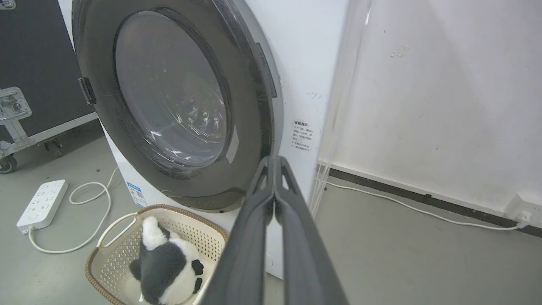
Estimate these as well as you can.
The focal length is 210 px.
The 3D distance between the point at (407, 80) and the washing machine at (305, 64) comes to 57.7 centimeters.
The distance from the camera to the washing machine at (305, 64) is 26.1 centimeters.
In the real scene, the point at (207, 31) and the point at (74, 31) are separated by 34.8 centimeters, point to point.
